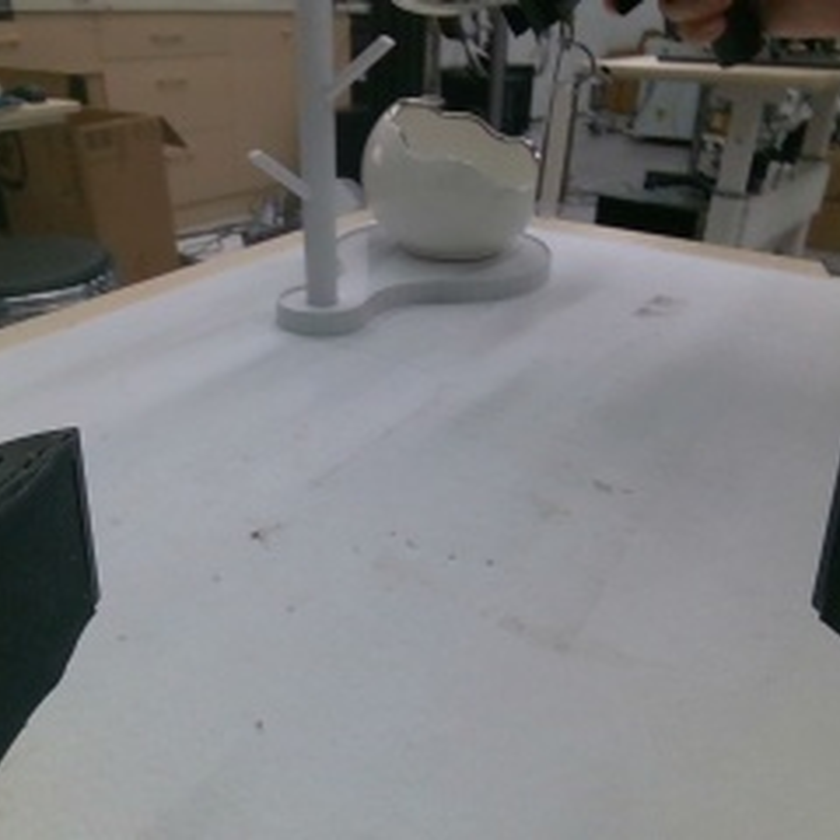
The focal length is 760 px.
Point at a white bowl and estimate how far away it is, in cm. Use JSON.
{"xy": [446, 173], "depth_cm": 51.0}
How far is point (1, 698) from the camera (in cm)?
6.7
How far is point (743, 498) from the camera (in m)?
0.32
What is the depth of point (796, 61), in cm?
196.1
